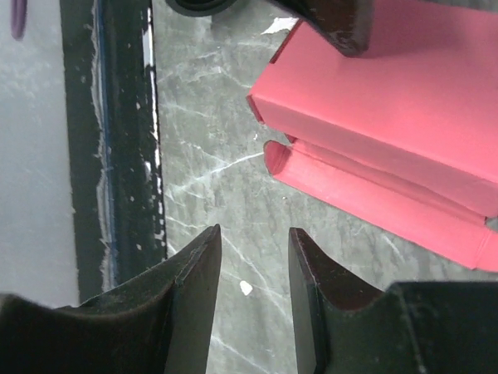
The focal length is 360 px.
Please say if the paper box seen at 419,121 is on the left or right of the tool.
Right.
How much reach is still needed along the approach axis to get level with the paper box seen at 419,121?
Approx. 1.5 in.
